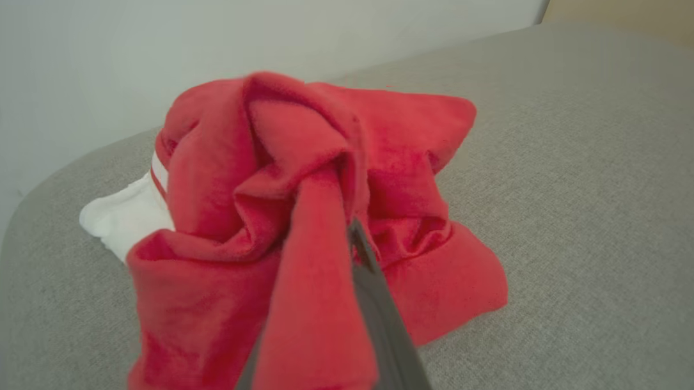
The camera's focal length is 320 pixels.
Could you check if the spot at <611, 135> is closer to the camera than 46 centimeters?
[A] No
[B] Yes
[B] Yes
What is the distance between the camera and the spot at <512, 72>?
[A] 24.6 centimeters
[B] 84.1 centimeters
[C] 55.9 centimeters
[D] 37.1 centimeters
[D] 37.1 centimeters
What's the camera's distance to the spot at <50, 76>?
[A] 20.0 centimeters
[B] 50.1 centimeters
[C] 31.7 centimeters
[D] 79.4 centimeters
[C] 31.7 centimeters
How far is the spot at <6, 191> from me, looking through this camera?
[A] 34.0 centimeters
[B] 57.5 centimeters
[A] 34.0 centimeters
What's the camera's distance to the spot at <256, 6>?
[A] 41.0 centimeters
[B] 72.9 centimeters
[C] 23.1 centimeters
[A] 41.0 centimeters
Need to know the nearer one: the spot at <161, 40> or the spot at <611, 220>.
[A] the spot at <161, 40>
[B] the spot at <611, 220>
[B] the spot at <611, 220>
